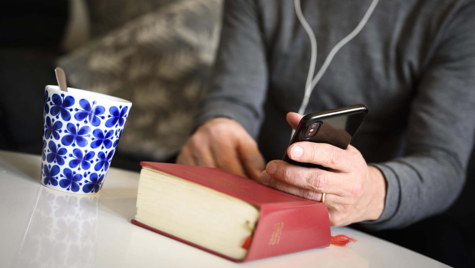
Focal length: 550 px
Please, the length of the red hardcover book at (274, 213)?

approximately 20cm

To grasp the blue floral pattern mug at (79, 138), what opening width is needed?

approximately 8cm

Distance, the red hardcover book at (274, 213) to the black smartphone at (328, 128)?

approximately 12cm

